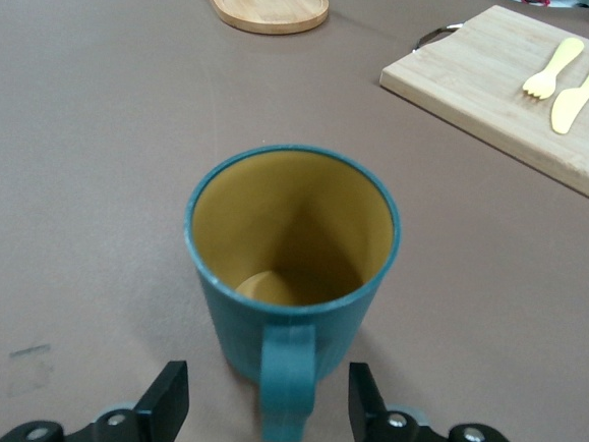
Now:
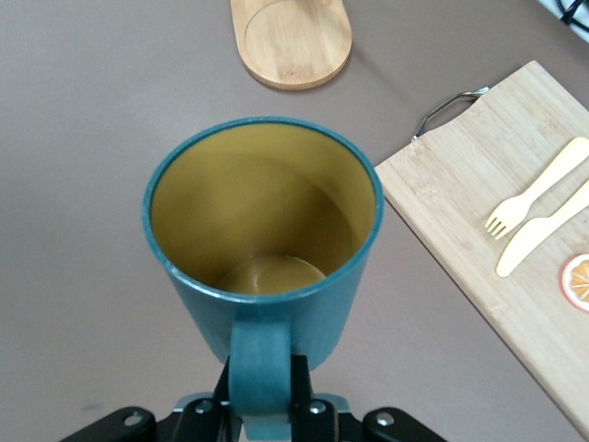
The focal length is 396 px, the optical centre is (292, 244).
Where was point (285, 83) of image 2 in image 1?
[271, 23]
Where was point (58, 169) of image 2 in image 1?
[3, 97]
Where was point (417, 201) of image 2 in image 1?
[441, 87]
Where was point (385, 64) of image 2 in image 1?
[363, 19]
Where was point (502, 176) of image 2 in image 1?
[513, 68]
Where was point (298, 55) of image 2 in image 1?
[279, 9]
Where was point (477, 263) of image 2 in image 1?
[529, 127]
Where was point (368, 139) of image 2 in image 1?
[367, 61]
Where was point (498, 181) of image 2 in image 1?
[512, 71]
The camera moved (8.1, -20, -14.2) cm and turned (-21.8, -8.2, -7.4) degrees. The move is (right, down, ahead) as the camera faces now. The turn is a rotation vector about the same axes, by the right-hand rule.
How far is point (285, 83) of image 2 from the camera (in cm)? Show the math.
Match in image 1: (271, 23)
Lens distortion: small
Without the rotation = (271, 23) rotated by (21.8, 8.2, 7.4) degrees = (384, -245)
Shift in y = -245 − 83 = -328 px
Pixels from centre = -245 − 244 = -489 px
Depth = (focal length × move down − pixels from centre × move ahead) ÷ shift = (396 × (-20) − (-489) × (-14.2)) ÷ (-328) = (-7920 − 6943.8) ÷ (-328) = -14863.8 ÷ (-328) = 45.3 cm
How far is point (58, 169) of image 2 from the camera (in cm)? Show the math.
Match in image 1: (3, 97)
Lens distortion: small
Without the rotation = (3, 97) rotated by (21.8, 8.2, 7.4) degrees = (55, -129)
Shift in y = -129 − 169 = -298 px
Pixels from centre = -129 − 244 = -373 px
Depth = (focal length × move down − pixels from centre × move ahead) ÷ shift = (396 × (-20) − (-373) × (-14.2)) ÷ (-298) = (-7920 − 5296.6) ÷ (-298) = -13216.6 ÷ (-298) = 44.4 cm
